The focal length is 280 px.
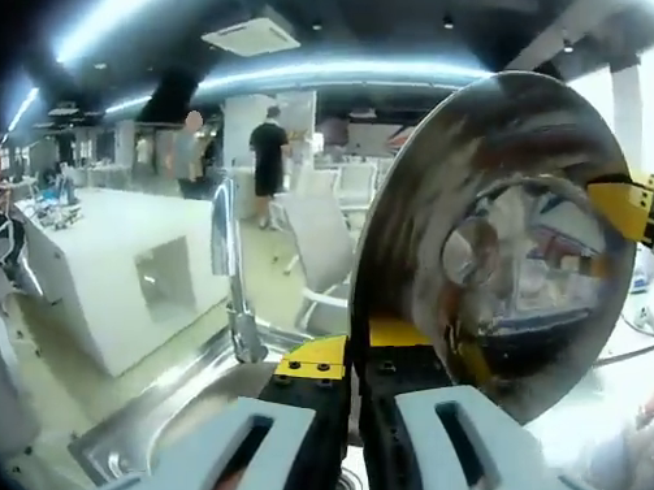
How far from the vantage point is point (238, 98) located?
4.30m

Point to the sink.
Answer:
[163,416]

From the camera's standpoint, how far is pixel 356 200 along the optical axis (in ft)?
9.77

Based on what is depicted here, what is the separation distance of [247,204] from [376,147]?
2855 mm

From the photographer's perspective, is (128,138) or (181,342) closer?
(181,342)

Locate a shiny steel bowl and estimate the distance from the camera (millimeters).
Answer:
(501,247), 138 millimeters

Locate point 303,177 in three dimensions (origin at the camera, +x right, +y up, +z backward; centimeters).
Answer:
(-19.7, 55.8, -223.3)

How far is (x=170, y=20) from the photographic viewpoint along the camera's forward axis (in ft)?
6.28

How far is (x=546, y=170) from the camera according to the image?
0.402 ft

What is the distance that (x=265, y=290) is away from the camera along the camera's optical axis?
2.29 meters

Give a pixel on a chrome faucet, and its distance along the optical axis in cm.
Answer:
[228,254], 22.6 cm

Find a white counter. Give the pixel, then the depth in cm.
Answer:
(111, 260), 101.0 cm

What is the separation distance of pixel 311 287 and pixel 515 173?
3.250ft

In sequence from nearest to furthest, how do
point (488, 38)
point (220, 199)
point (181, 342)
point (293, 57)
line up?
point (220, 199) → point (181, 342) → point (488, 38) → point (293, 57)

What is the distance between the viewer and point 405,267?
12.5 cm

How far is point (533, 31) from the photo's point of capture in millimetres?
1829

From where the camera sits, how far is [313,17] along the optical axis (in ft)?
7.71

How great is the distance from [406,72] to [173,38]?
143.88 inches

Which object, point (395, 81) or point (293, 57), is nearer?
point (293, 57)

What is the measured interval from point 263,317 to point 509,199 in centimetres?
194.5

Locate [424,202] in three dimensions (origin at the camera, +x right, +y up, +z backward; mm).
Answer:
(45, 19, -120)
